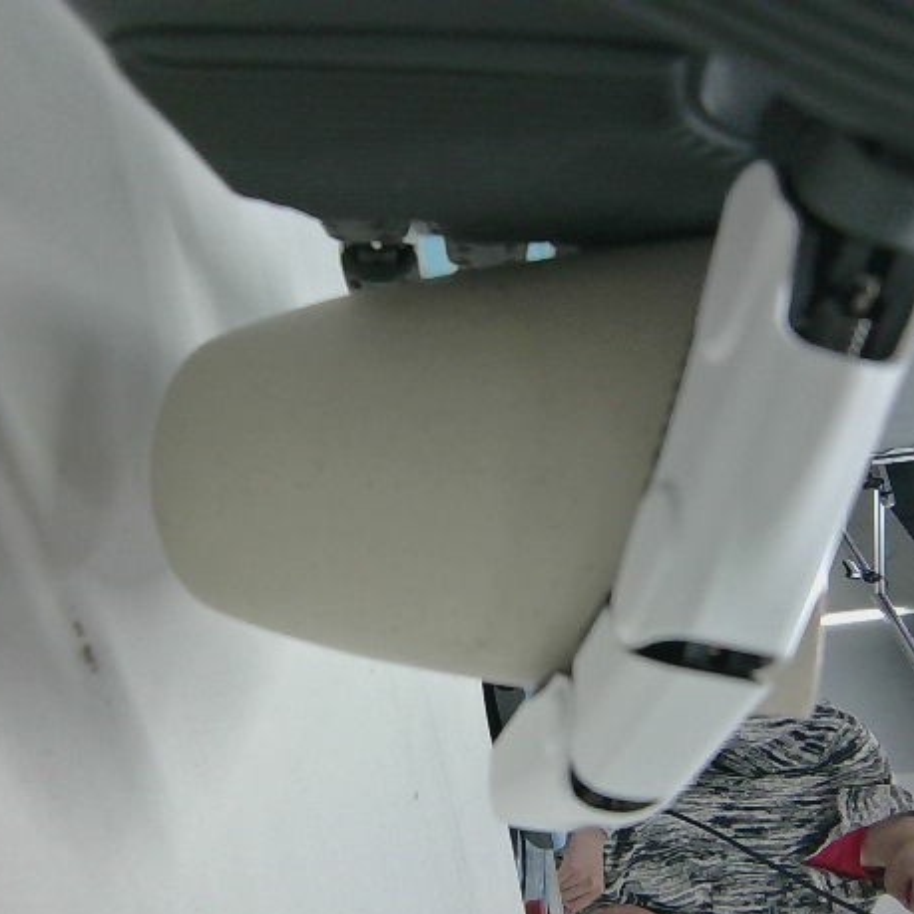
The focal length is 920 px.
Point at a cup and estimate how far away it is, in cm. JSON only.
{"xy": [425, 478], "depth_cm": 11.6}
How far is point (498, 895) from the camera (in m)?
0.508
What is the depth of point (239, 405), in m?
0.133
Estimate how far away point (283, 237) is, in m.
0.290
